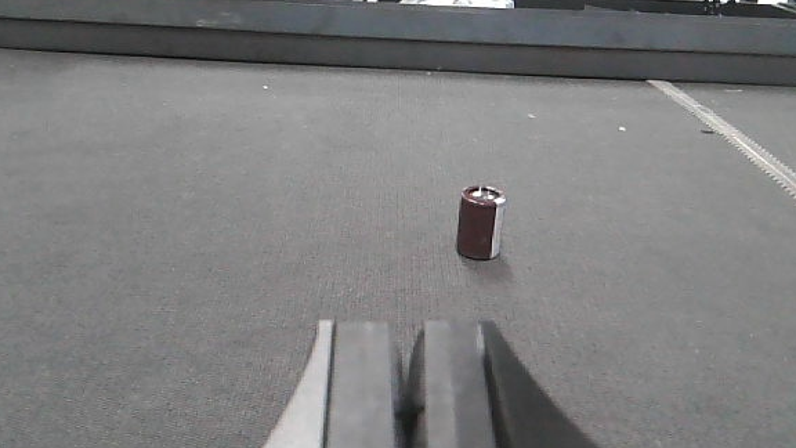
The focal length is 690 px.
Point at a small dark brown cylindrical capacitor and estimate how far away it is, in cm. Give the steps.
Location: (482, 224)
Edge pixels: (475, 260), (484, 186)
Size in the image = √((484 − 475)² + (260 − 186)²) = 75 px
Real size ≈ 5.0 cm
Depth = focal length × real size / size in the image = 690 × 5.0 / 75 = 46.0 cm
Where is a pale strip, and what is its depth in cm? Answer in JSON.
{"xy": [759, 154], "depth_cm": 67.0}
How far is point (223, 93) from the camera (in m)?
0.763
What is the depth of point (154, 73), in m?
0.814
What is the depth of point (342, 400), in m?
0.094
